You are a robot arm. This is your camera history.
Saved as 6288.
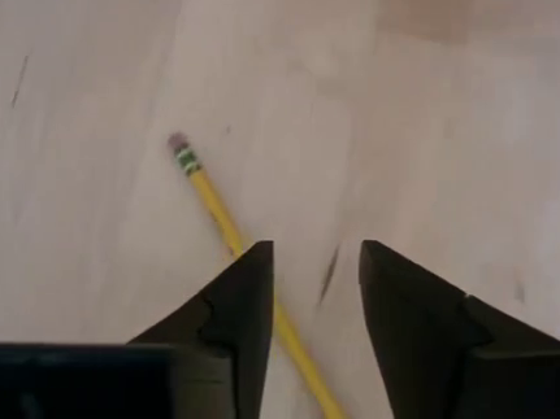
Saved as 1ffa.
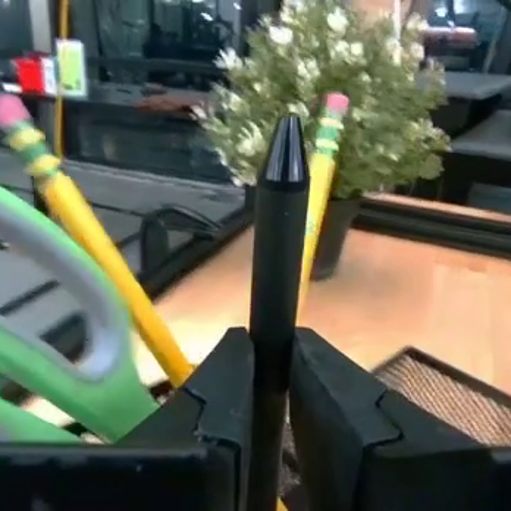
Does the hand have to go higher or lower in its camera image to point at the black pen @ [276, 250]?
up

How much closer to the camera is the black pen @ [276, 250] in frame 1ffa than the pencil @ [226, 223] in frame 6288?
9.5 cm

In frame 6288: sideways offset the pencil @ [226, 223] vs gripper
left 2.8 cm

